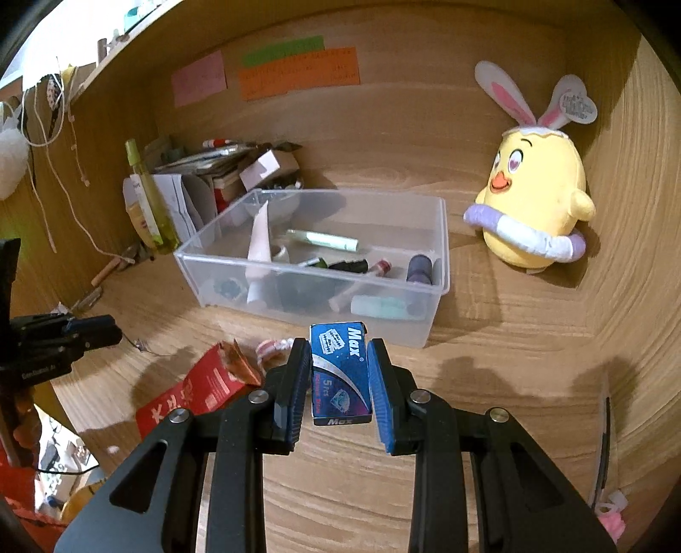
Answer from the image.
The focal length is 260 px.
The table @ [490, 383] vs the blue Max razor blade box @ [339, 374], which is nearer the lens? The blue Max razor blade box
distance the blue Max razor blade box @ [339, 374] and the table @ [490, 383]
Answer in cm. Approximately 14.8 cm
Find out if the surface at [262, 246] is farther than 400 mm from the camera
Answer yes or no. No
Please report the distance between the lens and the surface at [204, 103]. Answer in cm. Approximately 37.7 cm
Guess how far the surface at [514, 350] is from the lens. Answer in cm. Approximately 19.6 cm
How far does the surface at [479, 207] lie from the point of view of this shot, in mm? Approximately 253 mm
